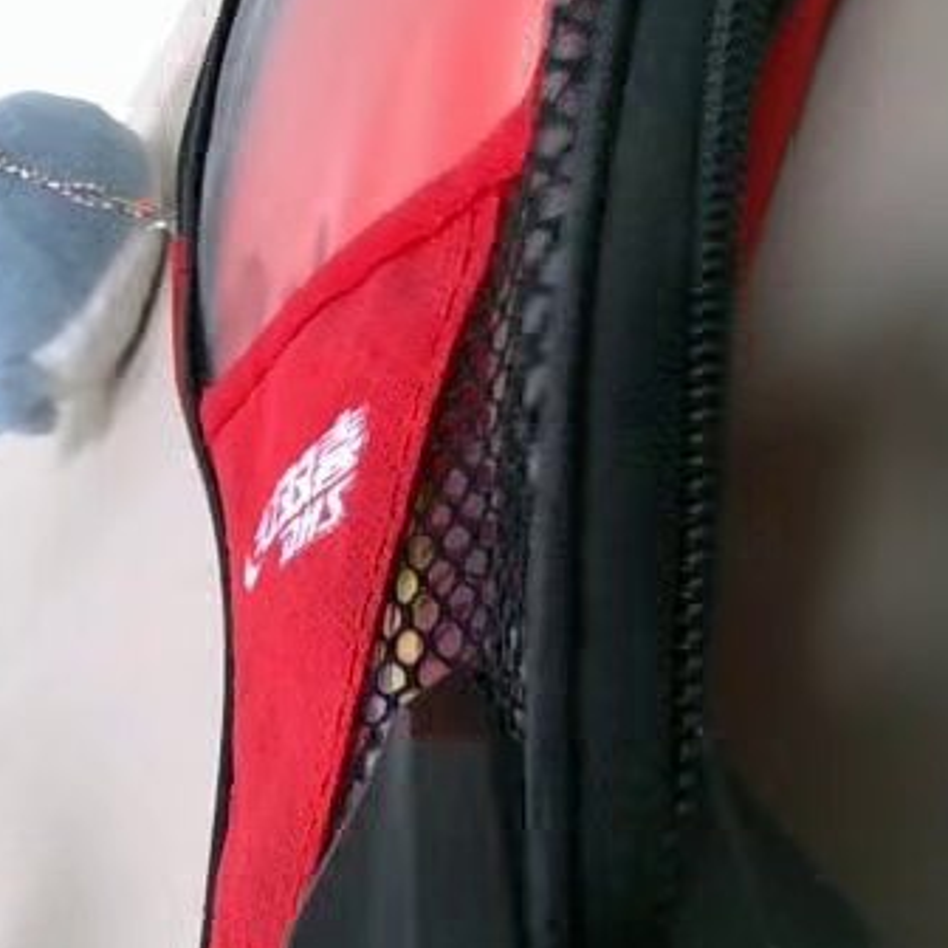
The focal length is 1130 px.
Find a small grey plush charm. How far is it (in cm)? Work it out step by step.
Position in the image: (32, 221)
Edges: (7, 99), (62, 402)
Apparent size = sqrt((62 - 7)**2 + (402 - 99)**2) = 308 px
True size ~ 9.0 cm
Distance = focal length * true size / apparent size = 1130 * 9.0 / 308 = 33.0 cm
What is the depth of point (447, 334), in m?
0.123
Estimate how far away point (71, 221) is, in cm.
33.8
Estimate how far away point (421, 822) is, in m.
0.070
